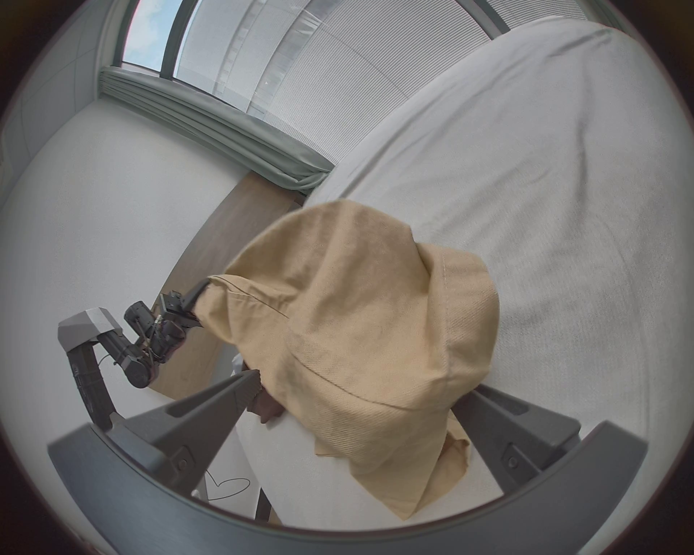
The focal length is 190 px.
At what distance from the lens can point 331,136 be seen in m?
1.053

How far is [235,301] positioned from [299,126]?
4.373 feet

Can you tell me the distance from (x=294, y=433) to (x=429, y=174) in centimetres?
45.8

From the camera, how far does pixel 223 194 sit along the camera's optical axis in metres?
1.027

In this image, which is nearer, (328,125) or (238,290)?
(238,290)

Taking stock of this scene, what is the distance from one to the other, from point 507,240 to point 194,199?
1.391 metres

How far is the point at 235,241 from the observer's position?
3.145 feet

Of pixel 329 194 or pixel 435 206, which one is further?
pixel 329 194

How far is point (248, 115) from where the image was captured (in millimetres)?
866

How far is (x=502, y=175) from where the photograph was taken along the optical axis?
0.149 metres

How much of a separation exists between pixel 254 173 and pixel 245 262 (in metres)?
1.267

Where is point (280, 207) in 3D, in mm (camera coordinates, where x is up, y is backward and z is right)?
(484, -1196, -452)

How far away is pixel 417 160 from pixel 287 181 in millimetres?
1101

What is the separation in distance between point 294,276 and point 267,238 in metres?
0.056

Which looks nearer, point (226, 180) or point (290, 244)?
point (290, 244)

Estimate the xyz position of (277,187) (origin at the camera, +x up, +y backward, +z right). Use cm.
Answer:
(65.0, -121.9, -50.1)

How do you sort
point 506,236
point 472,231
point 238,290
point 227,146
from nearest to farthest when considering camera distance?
point 506,236 < point 472,231 < point 238,290 < point 227,146

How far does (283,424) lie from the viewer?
0.264 metres

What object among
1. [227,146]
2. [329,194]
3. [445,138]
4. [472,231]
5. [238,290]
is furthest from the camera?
[227,146]

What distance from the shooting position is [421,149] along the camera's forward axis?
0.315 m

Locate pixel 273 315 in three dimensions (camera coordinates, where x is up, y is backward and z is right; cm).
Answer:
(-4.2, -19.5, -8.0)

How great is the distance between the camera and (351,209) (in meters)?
0.120

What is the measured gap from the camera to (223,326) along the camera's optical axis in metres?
0.243
